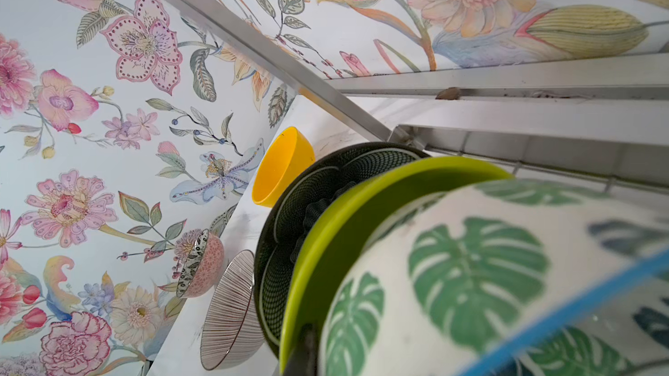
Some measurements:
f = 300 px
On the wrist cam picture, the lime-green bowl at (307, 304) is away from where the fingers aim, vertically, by 14 mm up.
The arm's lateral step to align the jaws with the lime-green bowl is 6 mm left.
